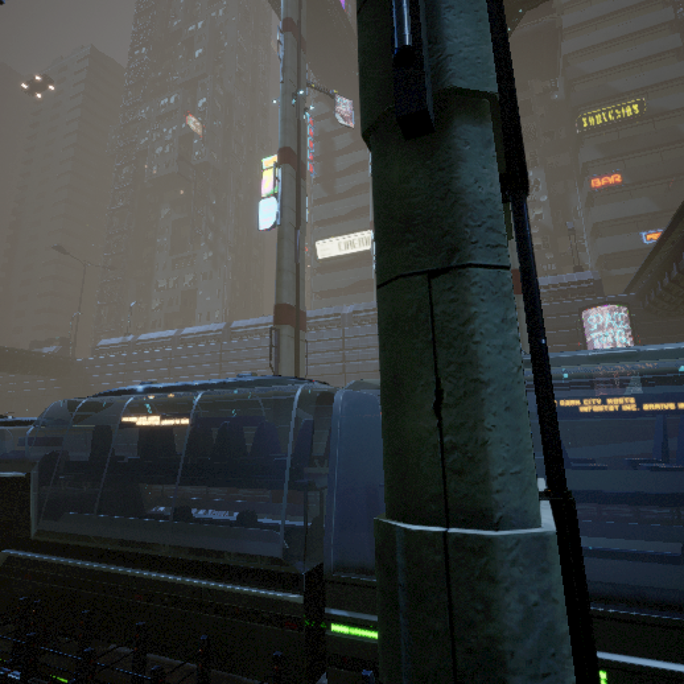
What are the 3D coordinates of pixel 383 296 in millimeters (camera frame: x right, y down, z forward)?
(213, -240, 2157)

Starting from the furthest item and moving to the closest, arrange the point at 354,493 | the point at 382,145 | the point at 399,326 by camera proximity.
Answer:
1. the point at 354,493
2. the point at 382,145
3. the point at 399,326

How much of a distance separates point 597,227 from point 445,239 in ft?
140

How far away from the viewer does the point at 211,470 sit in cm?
744

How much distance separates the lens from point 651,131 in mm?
35809

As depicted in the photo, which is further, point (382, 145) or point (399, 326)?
point (382, 145)

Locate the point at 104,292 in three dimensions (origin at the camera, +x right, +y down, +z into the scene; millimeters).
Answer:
(-37097, -7945, 65692)

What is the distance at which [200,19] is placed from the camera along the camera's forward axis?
68.9m

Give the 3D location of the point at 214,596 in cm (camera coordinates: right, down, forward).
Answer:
(-197, 390, 672)

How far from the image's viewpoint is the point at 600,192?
121ft

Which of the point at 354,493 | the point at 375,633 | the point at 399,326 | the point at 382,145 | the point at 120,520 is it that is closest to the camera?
the point at 399,326

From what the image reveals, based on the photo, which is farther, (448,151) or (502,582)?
(448,151)

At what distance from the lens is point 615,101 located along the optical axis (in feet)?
124

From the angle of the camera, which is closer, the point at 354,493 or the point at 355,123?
the point at 354,493

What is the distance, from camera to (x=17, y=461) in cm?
1057

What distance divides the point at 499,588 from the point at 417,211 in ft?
5.38

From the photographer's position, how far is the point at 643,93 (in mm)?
36828

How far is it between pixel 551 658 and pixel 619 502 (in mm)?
5149

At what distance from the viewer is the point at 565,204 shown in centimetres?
4048

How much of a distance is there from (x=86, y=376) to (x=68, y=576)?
4273cm

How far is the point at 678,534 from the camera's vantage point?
6.56 meters

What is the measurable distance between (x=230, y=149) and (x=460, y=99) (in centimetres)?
6875

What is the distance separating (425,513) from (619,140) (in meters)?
46.4
